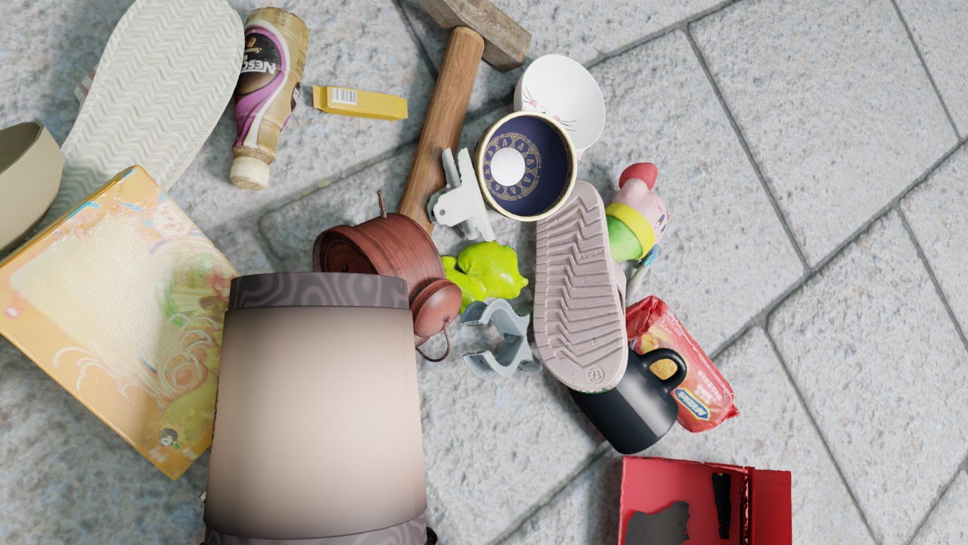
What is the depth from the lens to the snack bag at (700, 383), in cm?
79.8
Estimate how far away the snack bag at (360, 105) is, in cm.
70.7
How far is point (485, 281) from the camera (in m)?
0.71
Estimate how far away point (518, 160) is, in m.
0.71
